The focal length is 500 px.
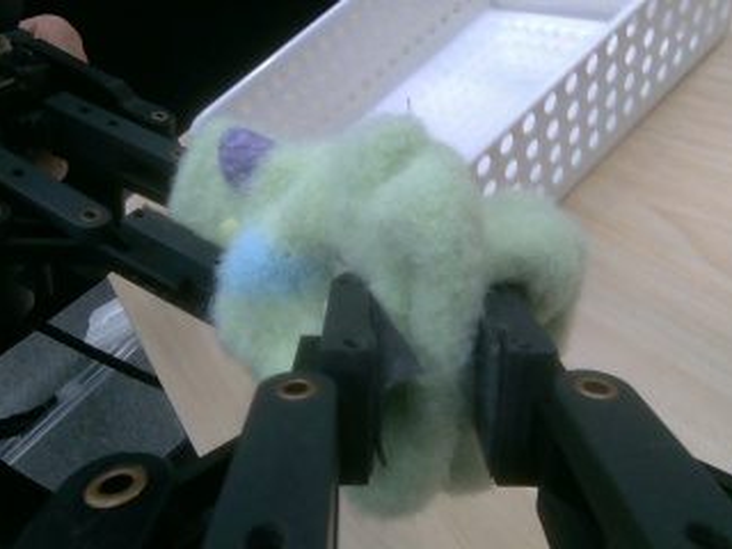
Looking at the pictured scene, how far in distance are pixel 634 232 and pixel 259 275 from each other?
0.215 metres

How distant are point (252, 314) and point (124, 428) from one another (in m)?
1.342

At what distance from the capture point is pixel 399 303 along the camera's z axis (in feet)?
0.294

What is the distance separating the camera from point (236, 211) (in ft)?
0.433

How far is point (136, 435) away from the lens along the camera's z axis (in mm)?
1227

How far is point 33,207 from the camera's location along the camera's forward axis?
131 mm

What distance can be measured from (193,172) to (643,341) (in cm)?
19.6

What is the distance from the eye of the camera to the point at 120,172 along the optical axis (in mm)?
175

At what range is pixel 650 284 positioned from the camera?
0.230m

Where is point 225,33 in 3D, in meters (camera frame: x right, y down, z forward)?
(-0.280, -0.480, 0.986)

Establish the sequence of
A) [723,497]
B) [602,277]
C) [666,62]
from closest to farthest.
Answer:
[723,497], [602,277], [666,62]

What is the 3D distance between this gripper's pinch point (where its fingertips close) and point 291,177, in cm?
4.0

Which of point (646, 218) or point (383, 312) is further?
point (646, 218)

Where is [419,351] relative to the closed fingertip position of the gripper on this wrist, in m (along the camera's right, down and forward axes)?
(0.000, 0.007, -0.026)

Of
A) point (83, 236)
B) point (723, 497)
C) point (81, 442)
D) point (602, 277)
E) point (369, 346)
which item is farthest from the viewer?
point (81, 442)

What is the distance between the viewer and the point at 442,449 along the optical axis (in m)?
0.089

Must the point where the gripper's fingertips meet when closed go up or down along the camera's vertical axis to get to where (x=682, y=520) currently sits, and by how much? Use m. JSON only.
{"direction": "down", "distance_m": 0.017}

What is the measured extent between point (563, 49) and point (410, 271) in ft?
1.120

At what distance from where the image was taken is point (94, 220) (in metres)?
0.132

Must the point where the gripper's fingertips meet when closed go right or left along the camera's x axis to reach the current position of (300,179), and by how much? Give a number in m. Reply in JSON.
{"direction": "left", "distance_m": 0.024}

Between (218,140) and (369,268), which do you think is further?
(218,140)

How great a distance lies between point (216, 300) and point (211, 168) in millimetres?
39

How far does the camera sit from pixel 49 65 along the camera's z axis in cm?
17.3

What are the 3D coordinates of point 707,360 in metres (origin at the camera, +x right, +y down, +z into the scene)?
(0.141, 0.035, 0.203)

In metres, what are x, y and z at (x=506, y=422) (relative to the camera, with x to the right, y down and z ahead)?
(0.021, 0.023, 0.076)

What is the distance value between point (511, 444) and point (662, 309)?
183mm

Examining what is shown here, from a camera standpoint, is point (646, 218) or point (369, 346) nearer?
point (369, 346)
